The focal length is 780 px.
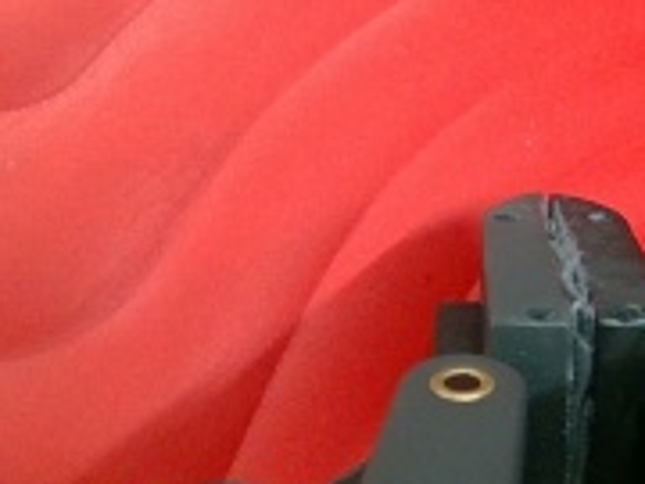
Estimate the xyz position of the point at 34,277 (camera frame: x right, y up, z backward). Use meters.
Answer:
(-0.039, -0.005, -0.117)

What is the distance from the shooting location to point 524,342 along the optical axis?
0.076 meters

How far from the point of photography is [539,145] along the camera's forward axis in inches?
5.35

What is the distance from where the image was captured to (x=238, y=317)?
12.0 centimetres

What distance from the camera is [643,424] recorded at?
0.247ft

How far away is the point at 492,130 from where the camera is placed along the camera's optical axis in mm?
137

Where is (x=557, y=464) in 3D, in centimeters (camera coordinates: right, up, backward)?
(2.4, -2.3, -7.8)

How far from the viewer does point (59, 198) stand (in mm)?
123

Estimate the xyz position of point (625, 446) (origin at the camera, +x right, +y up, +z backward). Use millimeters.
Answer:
(32, -21, -77)

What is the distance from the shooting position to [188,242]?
12.3 cm

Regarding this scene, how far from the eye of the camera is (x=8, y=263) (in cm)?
11.7

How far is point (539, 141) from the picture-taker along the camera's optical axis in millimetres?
136
